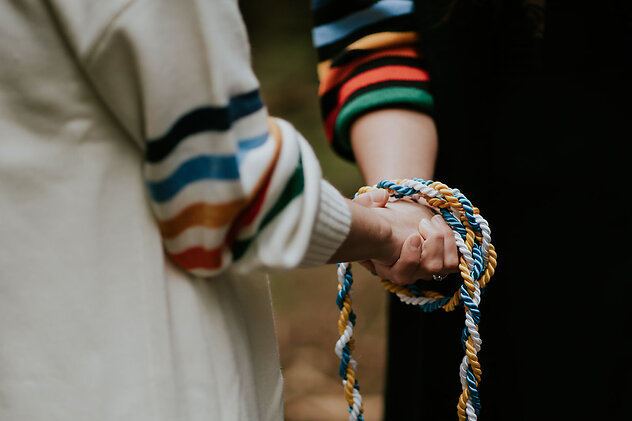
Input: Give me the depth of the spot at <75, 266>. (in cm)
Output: Close to 92.2 centimeters.
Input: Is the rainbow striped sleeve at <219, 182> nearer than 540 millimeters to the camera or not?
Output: Nope
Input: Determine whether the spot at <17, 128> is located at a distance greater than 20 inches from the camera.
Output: Yep
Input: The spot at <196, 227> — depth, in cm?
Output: Roughly 93.6 centimeters from the viewpoint.
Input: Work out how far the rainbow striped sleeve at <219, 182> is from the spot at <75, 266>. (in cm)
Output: It comes to 17.3 centimeters.
